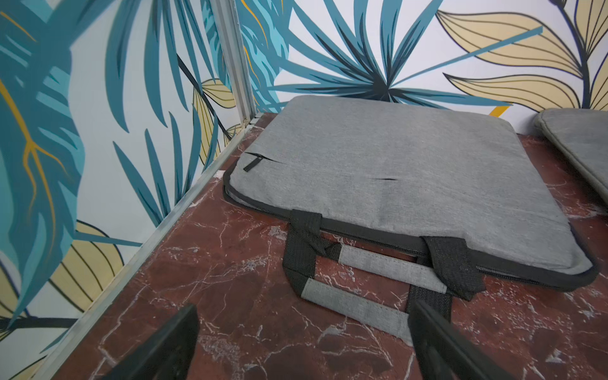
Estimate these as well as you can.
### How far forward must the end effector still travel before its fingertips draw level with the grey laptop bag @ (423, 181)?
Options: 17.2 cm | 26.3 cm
17.2 cm

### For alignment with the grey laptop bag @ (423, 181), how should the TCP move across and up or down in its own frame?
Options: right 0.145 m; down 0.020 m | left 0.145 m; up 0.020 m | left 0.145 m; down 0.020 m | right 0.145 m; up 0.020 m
right 0.145 m; down 0.020 m

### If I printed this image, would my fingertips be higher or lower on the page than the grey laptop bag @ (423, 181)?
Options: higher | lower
lower

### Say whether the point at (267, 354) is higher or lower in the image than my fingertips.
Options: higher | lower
lower

